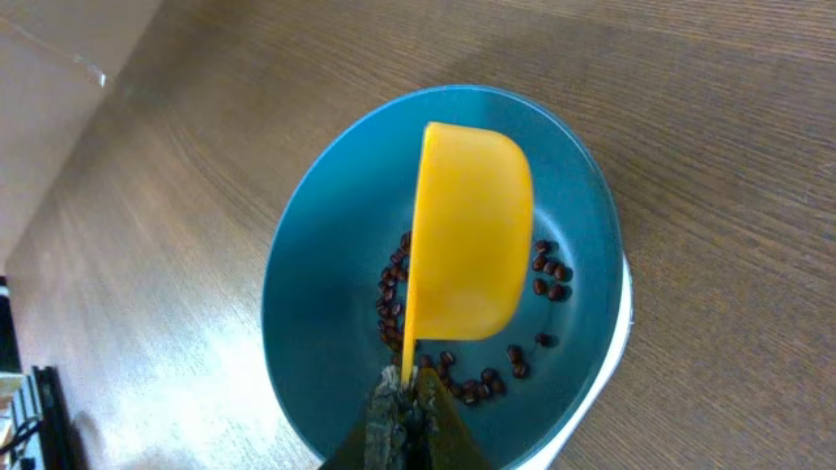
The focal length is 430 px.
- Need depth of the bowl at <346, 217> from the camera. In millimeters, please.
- Its depth is about 246 mm.
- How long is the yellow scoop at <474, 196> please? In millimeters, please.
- 53 mm or so.
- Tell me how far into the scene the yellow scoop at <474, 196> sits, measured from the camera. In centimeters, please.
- About 9.9 cm.
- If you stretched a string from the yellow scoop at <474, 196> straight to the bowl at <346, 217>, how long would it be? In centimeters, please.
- Best guess: 15.6 cm.
